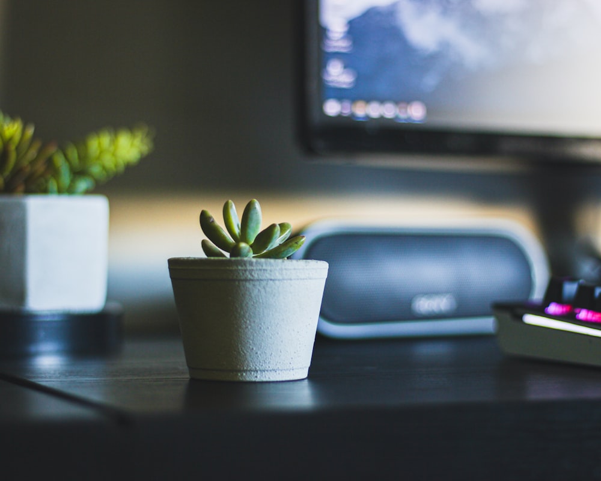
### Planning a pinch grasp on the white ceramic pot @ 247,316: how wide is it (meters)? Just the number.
0.067

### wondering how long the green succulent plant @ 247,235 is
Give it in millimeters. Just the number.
51

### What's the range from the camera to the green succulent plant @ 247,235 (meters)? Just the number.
0.575

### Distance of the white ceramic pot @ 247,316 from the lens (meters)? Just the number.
0.552

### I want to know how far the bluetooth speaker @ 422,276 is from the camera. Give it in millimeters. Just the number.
877

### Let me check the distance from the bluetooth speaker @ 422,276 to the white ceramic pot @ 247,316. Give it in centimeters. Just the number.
34.6

